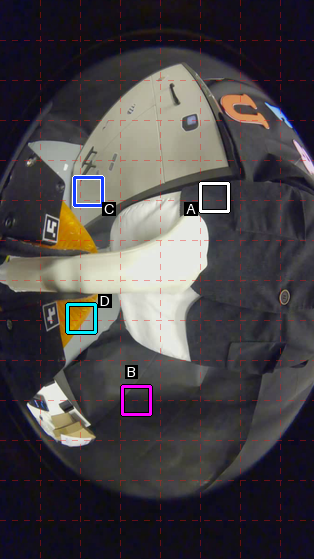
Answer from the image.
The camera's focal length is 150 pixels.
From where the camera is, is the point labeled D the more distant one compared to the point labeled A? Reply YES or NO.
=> NO
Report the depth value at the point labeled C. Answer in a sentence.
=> I'd say 17.1 inches.
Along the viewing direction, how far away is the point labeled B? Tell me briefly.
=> Roughly 25.7 inches from the viewpoint.
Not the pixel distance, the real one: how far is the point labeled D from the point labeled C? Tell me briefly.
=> Roughly 21.0 inches.
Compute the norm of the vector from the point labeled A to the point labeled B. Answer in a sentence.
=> I'd say 38.1 inches.
